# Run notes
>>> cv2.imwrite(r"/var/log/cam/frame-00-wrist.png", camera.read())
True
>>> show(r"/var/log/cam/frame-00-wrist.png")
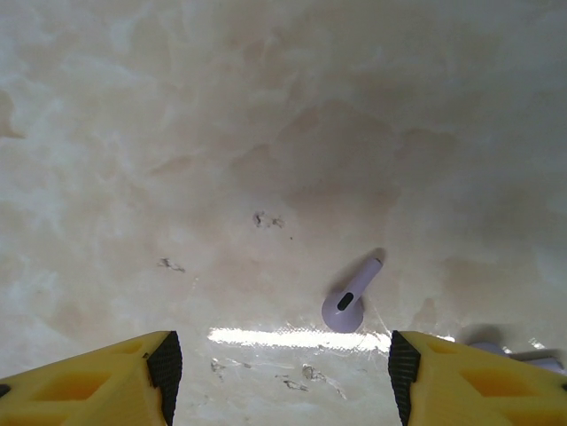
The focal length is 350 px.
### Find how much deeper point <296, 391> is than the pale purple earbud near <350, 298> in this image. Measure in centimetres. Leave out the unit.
2.7

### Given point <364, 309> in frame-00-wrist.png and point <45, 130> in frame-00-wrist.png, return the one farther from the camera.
point <45, 130> in frame-00-wrist.png

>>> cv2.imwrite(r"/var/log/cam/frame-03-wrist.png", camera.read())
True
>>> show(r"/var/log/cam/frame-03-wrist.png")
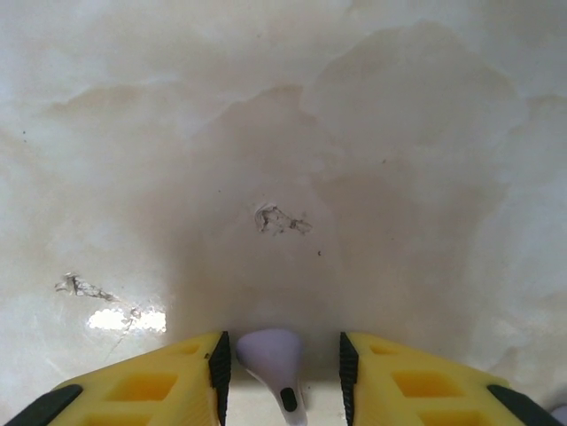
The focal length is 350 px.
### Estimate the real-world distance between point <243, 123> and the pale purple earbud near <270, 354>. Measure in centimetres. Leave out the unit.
5.7

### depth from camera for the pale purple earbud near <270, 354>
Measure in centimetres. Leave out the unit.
8.8

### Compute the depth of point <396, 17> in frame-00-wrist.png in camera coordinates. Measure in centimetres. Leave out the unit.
12.1

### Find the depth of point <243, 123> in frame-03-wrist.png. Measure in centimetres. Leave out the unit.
8.0

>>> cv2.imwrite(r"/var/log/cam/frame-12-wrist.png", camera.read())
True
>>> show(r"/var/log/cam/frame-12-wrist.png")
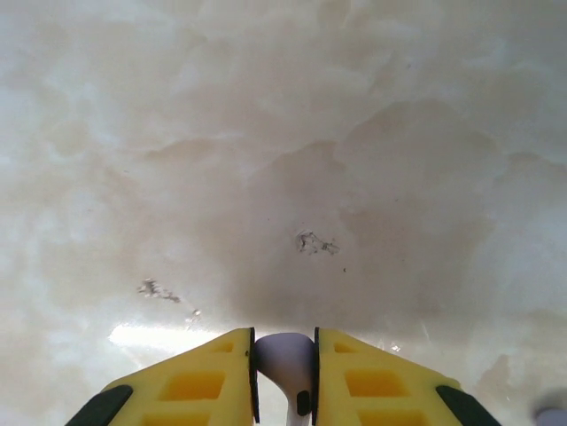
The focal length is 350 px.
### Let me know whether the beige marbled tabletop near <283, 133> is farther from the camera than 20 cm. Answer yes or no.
No.

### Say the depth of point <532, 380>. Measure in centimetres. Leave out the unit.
11.1

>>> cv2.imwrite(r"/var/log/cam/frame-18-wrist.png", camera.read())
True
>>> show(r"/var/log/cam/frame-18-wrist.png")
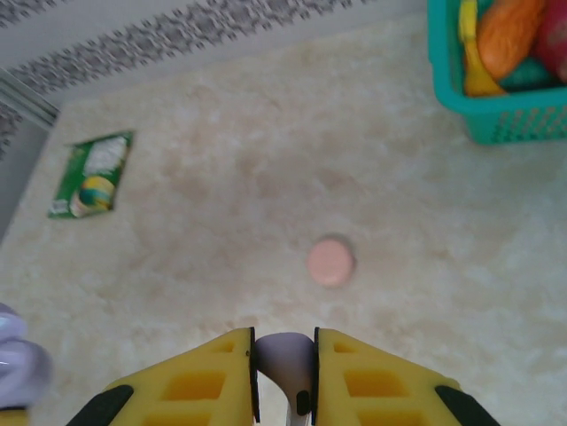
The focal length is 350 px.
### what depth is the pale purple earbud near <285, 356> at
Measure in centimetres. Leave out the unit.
9.0

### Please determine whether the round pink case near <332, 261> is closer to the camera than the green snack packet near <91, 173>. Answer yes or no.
Yes.

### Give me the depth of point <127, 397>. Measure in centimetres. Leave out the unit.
5.9

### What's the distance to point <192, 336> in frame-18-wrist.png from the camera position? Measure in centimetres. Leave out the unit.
40.0

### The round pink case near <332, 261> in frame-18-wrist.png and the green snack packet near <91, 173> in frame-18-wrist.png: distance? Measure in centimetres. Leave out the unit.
42.5

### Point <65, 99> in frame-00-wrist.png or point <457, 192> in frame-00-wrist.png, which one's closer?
point <457, 192> in frame-00-wrist.png

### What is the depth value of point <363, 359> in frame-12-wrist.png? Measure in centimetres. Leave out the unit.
7.3

